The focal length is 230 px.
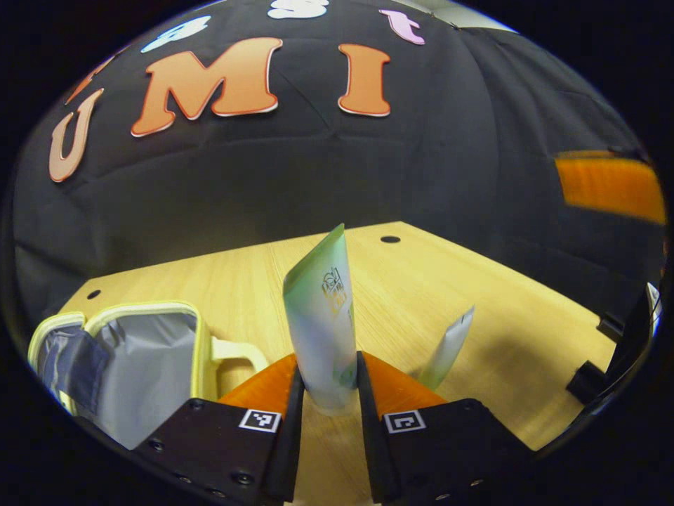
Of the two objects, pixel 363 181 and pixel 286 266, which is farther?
pixel 363 181

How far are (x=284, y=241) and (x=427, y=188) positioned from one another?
53.2 cm

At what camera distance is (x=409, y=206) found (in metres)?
0.741

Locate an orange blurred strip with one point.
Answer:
[611, 188]

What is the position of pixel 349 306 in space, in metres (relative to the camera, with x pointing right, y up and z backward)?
(0.006, -0.029, -0.104)

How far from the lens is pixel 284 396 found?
0.083 meters

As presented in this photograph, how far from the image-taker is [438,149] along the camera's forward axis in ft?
2.168

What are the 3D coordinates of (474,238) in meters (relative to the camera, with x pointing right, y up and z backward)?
(0.494, 0.061, -0.696)

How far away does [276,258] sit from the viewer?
52.2 cm

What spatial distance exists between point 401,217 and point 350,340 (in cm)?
70.7

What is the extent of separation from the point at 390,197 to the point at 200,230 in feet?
1.931

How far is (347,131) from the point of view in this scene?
0.539 meters

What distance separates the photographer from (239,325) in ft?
0.998

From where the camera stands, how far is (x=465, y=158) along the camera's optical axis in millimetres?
681

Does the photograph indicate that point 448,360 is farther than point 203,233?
No

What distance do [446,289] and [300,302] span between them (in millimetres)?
355

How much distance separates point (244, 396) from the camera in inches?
3.10

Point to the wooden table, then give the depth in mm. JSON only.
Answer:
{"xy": [516, 317], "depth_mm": 267}

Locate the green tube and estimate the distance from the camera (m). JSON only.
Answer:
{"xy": [324, 330], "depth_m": 0.092}

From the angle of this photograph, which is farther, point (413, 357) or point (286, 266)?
point (286, 266)
